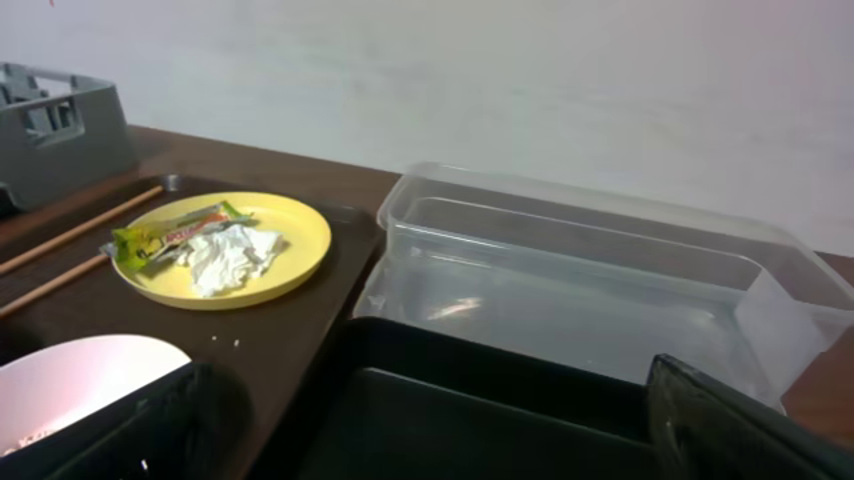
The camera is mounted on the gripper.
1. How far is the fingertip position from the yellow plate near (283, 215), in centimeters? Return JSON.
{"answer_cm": 40.0}
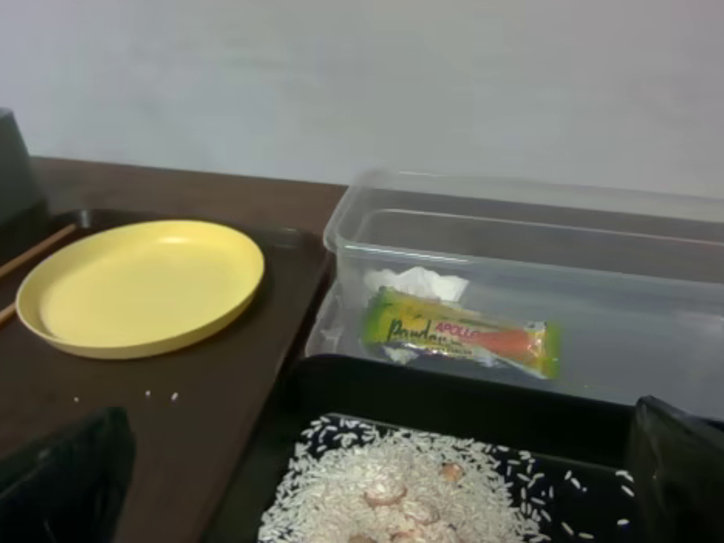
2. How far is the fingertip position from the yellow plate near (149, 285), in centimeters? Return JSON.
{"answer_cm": 37.5}
